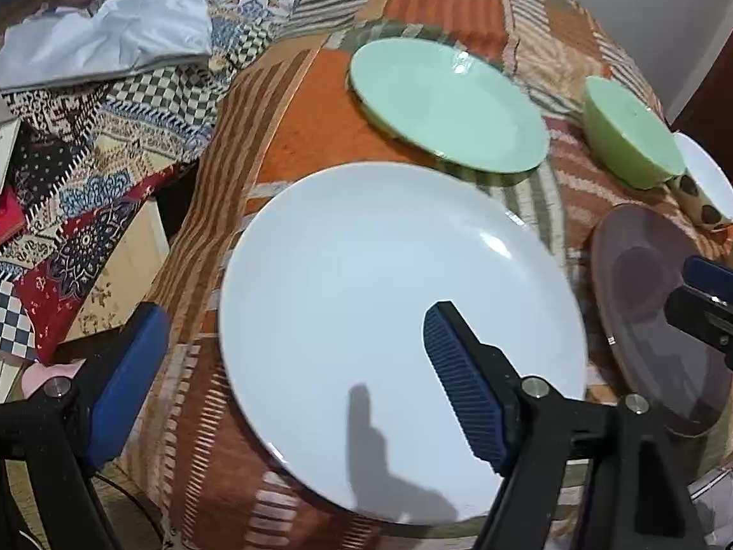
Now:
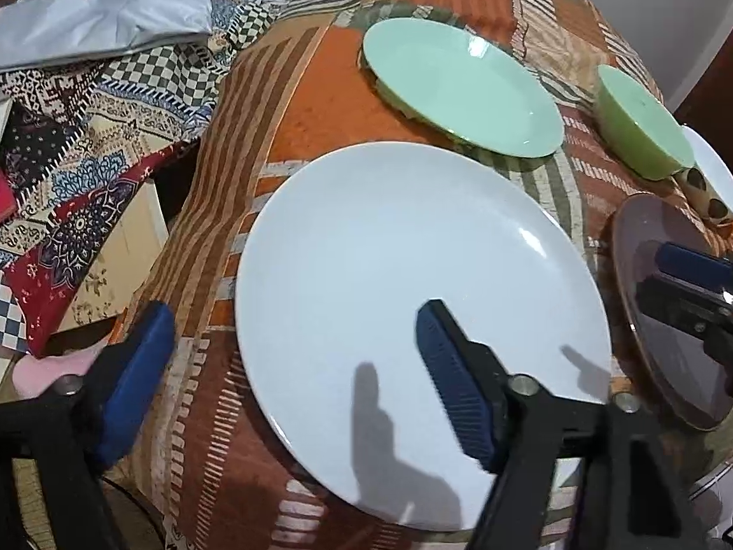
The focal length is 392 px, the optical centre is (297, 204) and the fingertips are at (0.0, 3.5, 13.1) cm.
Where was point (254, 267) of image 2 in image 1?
[237, 282]
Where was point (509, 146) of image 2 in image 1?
[493, 162]
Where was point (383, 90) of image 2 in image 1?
[368, 112]
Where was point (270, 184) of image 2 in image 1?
[256, 204]
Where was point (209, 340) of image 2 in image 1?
[200, 346]
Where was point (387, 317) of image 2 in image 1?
[374, 330]
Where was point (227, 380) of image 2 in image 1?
[213, 382]
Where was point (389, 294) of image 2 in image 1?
[374, 309]
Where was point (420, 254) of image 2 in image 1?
[400, 269]
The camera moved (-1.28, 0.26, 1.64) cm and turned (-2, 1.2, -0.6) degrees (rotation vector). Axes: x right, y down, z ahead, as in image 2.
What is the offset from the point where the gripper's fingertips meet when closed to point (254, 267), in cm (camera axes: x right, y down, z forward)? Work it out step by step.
Match in image 1: (237, 282)
Lens distortion: small
Corrected for the turn = (237, 282) rotated by (2, -1.2, 0.6) degrees = (228, 267)
Disparity in x = 228 - 254 = -26 px
Pixels from centre = 228 - 297 = -69 px
Depth = (focal length · move right - pixels from centre · move ahead) / disparity = (392 · (-1.28) - (-69) · 1.64) / (-26) = (-501.76 - (-113.16)) / (-26) = -388.6 / (-26) = 14.9 cm
Right of the camera = (x - centre x) · depth / focal length = (254 - 297) · 14.9 / 392 = -1.6 cm
Down from the camera = (y - centre y) · depth / focal length = (267 - 204) · 14.9 / 392 = 2.4 cm
From the fingertips = (right, down, depth) - fingertips = (-1.6, 2.4, 14.9) - (0.0, 3.5, 13.1) = (-1.6, -1.1, 1.8) cm
Between the fingers? no
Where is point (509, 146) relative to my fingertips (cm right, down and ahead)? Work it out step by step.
Match in image 1: (493, 162)
Lens distortion: too large to triangulate
Depth ≈ 24.9 cm
Right of the camera ≈ 15.2 cm
Down from the camera ≈ -4.1 cm
From the fingertips = (right, down, depth) - fingertips = (15.2, -4.1, 24.9) - (0.0, 3.5, 13.1) = (15.2, -7.6, 11.8) cm
Between the fingers? no
